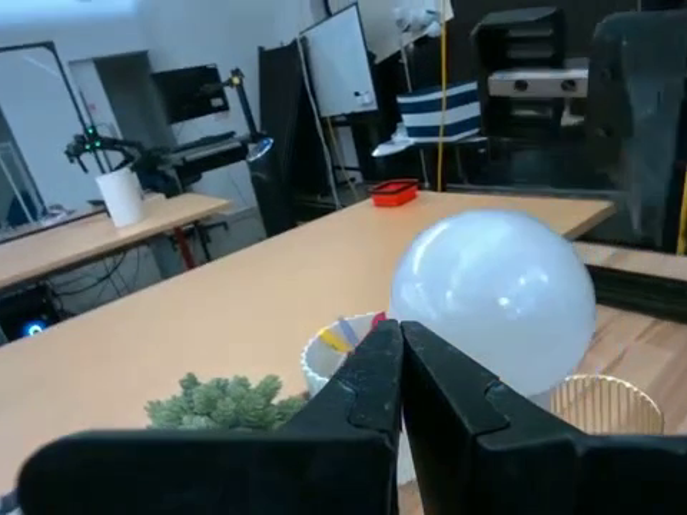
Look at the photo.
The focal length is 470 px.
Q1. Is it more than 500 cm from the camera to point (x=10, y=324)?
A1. no

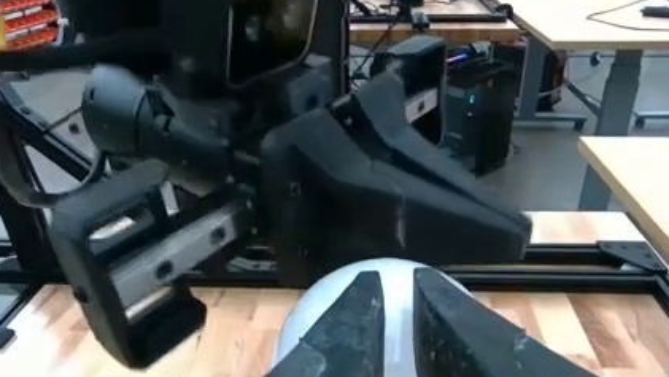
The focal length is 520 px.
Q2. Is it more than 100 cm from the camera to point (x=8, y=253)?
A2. no

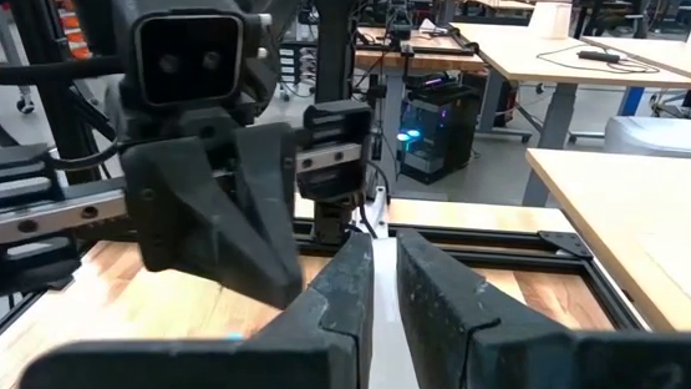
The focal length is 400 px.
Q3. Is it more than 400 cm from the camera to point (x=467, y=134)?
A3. no

